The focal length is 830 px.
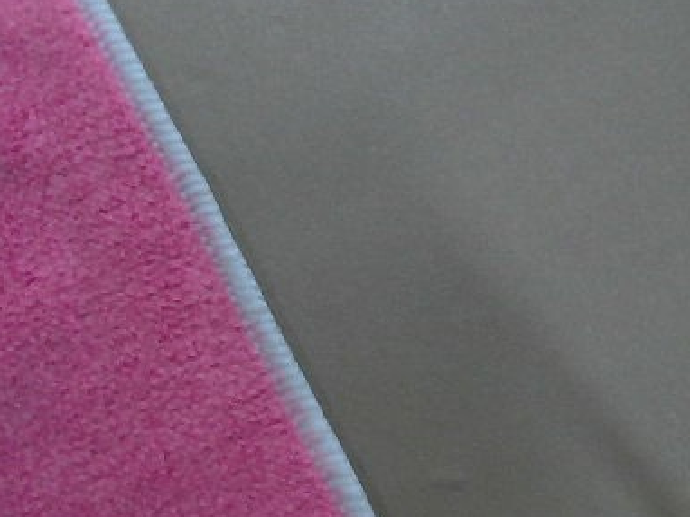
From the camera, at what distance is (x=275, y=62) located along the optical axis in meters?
0.189

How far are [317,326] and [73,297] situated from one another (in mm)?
54

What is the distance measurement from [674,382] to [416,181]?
7.0cm

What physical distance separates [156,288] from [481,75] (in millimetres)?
85

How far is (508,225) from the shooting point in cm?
18.3

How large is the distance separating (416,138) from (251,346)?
58 millimetres

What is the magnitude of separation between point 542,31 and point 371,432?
9.6cm

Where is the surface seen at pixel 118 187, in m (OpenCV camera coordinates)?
(-0.050, -0.016, 0.184)

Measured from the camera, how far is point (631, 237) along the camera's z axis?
18.2cm

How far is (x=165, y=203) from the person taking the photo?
0.602 feet

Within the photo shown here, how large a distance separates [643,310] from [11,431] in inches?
5.45

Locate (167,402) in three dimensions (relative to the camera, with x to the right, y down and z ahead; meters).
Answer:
(-0.038, 0.031, 0.178)

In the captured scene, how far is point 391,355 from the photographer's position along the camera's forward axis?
0.180 metres

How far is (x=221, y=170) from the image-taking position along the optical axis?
0.186 meters

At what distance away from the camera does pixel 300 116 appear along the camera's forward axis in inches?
7.37

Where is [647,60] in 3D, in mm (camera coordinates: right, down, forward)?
(66, -43, 187)

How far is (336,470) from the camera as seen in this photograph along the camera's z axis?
176 mm

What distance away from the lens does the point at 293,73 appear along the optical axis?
18.9cm
